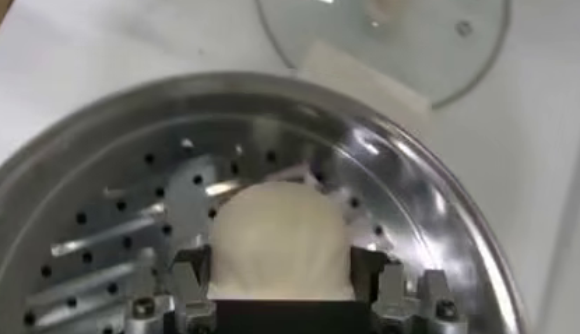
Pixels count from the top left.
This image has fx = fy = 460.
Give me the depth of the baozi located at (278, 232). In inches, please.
8.8 inches.
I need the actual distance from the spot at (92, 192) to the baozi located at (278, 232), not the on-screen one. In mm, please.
127 millimetres.
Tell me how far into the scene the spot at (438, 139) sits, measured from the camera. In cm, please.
48.9 centimetres.
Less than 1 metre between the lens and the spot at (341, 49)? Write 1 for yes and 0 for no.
1
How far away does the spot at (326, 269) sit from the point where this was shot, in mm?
224 millimetres.
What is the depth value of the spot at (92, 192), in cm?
27.4 centimetres.
